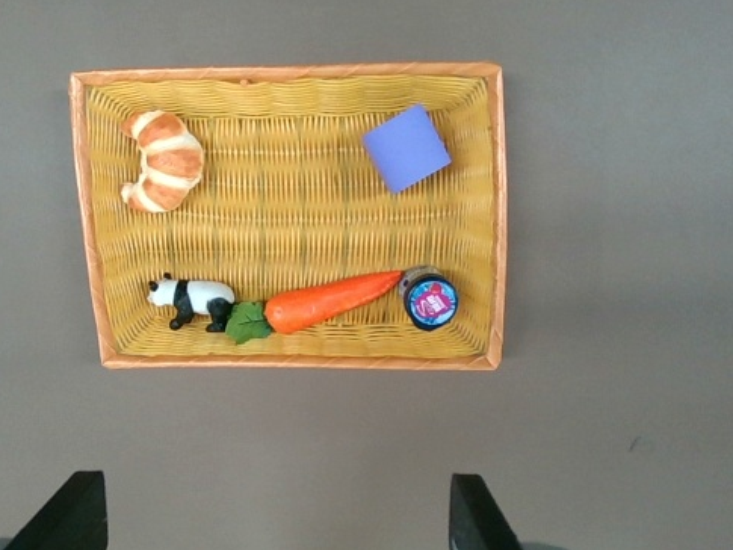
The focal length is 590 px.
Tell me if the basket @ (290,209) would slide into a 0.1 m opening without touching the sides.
no
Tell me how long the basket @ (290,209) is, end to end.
roughly 400 mm
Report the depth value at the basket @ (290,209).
roughly 603 mm
